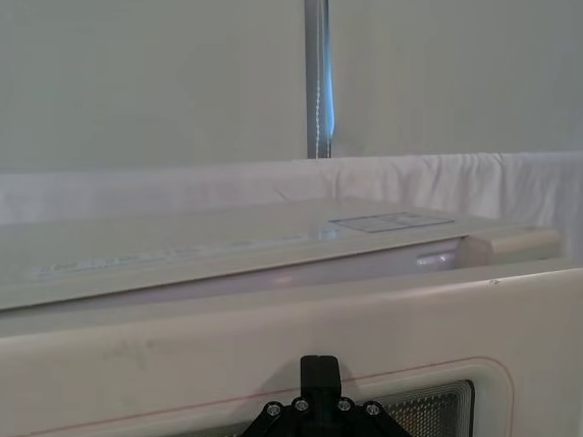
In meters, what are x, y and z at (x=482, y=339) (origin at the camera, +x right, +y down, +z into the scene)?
(0.095, 0.060, 0.198)

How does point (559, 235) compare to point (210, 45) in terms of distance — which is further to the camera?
point (210, 45)

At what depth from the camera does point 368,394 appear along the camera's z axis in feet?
0.61

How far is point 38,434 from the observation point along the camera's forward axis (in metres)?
0.15

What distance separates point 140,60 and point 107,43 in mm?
57

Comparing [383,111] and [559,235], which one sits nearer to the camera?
[559,235]

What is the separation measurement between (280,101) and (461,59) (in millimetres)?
477

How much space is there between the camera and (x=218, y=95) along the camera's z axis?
77.4 centimetres

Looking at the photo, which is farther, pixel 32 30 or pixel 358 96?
pixel 358 96

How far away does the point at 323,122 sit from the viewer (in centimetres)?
86.3

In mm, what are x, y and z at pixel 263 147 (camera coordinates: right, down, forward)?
(-57, -144, 822)

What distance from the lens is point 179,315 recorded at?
165mm

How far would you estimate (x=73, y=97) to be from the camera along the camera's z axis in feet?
2.23

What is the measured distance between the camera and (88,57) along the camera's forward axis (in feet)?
2.23

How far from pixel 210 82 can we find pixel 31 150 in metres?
0.33

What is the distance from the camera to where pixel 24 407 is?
0.488ft

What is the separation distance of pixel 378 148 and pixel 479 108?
0.31 metres
